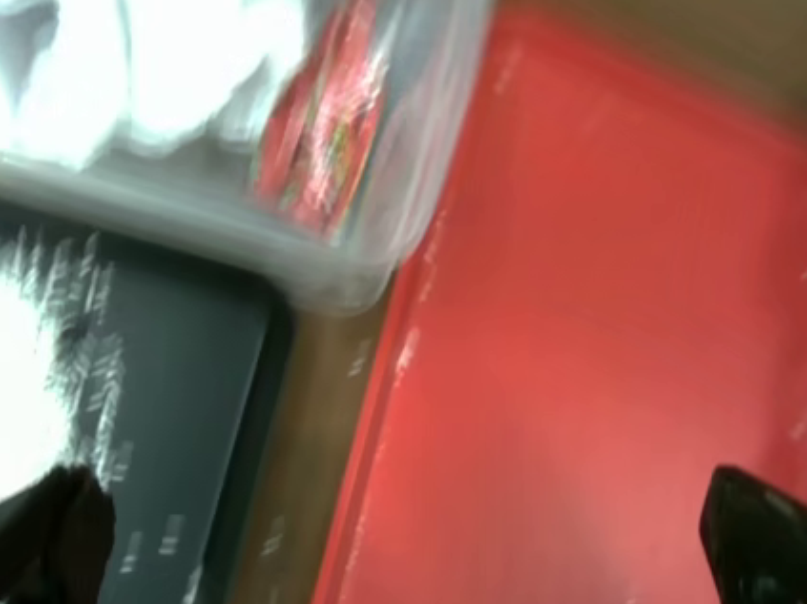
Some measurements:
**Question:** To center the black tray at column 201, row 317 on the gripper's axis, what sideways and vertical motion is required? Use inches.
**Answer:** 3.7 inches to the left, then 2.7 inches down

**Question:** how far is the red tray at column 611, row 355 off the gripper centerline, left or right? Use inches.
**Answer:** 4.5 inches to the right

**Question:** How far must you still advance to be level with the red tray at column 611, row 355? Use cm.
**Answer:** around 22.6 centimetres

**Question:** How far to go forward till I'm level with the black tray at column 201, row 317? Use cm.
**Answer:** around 17.6 centimetres

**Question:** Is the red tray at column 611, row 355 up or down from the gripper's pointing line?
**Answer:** down

